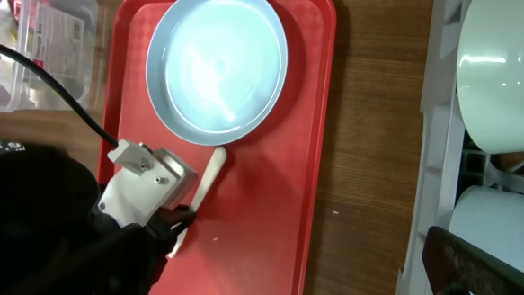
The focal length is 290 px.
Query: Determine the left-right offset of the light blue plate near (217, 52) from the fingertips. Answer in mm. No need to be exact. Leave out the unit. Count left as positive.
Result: 80
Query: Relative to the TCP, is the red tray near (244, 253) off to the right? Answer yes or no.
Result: No
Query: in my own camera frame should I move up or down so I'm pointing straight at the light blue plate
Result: up
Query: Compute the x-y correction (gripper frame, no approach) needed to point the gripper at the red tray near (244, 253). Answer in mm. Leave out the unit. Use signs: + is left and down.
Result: (47, 192)
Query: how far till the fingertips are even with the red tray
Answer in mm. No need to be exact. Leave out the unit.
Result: 173
